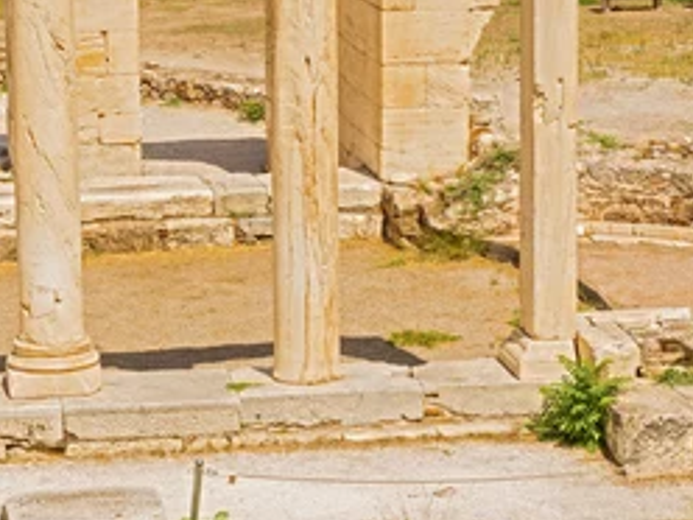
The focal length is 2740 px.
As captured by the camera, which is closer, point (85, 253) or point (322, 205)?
point (322, 205)

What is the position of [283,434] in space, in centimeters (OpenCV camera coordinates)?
(-35, 97, 1527)

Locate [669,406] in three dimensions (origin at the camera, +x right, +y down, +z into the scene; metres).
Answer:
(1.73, 0.79, 14.90)

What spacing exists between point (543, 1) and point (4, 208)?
21.1 ft

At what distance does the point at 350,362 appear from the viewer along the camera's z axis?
16492 mm

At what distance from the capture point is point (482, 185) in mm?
21071

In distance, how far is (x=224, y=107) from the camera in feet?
84.6

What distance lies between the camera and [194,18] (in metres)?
30.7

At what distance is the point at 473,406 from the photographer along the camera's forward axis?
15468mm

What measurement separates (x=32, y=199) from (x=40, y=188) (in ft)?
0.28

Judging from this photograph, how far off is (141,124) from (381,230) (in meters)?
3.51

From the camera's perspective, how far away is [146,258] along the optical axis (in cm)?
2083

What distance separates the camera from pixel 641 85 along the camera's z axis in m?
26.4

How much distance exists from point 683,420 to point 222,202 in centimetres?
708

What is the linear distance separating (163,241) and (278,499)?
22.7 ft

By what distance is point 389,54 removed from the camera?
21472mm

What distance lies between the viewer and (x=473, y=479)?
48.2 ft

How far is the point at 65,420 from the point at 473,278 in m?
5.55

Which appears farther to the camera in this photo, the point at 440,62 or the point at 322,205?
the point at 440,62

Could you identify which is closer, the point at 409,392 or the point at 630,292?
the point at 409,392

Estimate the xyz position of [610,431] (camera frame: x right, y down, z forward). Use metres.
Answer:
(1.43, 0.93, 15.02)
